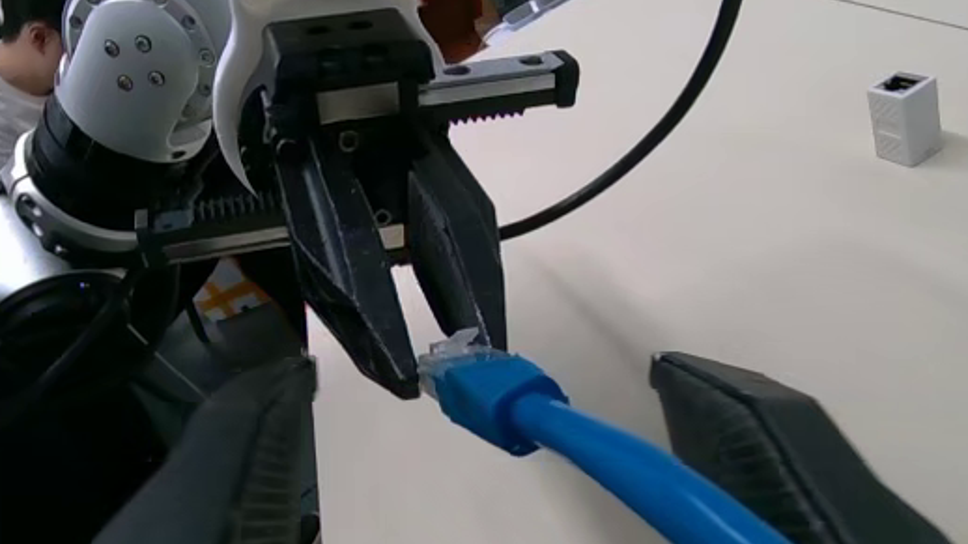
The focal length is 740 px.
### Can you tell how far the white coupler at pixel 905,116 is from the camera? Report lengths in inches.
12 inches

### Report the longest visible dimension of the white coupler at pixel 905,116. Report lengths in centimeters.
4 centimeters

